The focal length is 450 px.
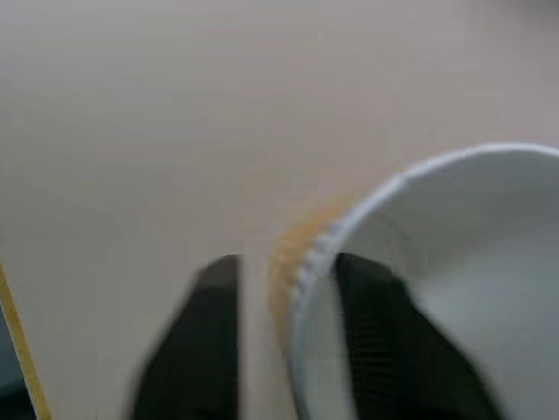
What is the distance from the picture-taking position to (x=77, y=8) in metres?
0.165

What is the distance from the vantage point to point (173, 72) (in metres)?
0.173

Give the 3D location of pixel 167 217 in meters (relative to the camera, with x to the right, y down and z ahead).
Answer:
(-0.043, 0.003, 0.170)

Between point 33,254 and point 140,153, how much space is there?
5.4cm

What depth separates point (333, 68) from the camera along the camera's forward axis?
184 mm

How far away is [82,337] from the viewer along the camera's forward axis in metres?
0.161

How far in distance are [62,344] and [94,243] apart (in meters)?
0.039

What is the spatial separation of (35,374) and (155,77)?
4.73 inches

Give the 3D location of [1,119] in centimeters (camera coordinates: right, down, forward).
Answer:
(-10.2, -3.3, 15.8)

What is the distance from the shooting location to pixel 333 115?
185 mm

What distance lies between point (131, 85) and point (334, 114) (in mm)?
80

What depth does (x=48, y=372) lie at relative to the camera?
0.518ft

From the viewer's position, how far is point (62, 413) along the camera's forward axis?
159 millimetres

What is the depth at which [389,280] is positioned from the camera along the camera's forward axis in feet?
0.274

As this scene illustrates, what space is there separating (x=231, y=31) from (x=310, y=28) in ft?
0.102

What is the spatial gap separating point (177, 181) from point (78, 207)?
0.125ft

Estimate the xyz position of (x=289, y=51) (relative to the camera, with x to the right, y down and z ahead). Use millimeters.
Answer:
(4, -63, 181)

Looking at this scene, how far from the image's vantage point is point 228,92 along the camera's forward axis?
0.580ft
